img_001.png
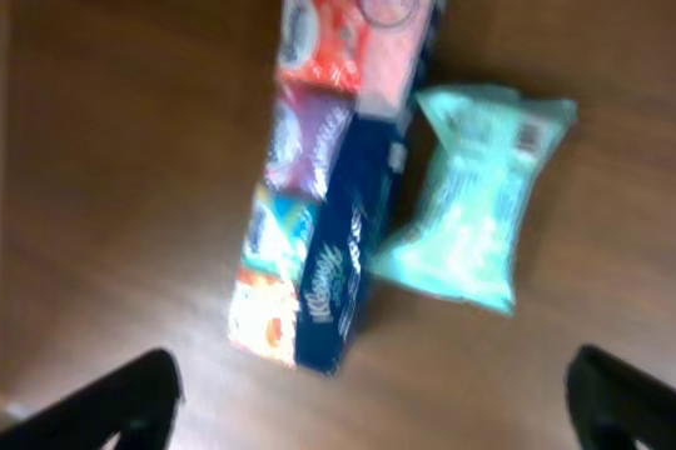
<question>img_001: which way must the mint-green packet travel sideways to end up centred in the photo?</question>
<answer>left</answer>
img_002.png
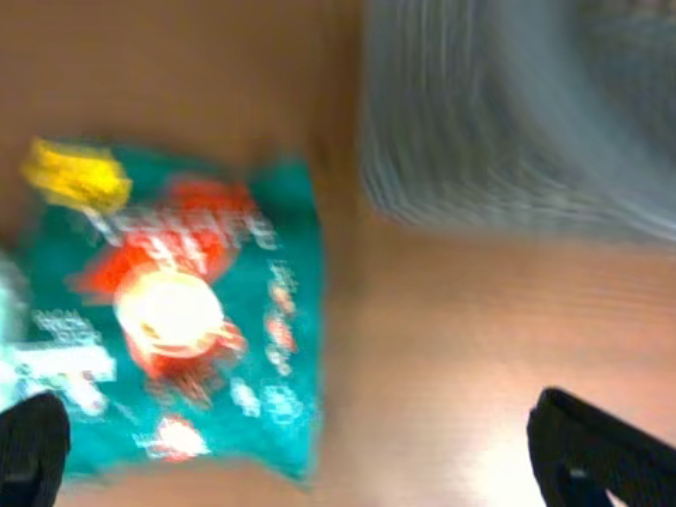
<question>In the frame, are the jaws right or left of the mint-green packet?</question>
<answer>right</answer>
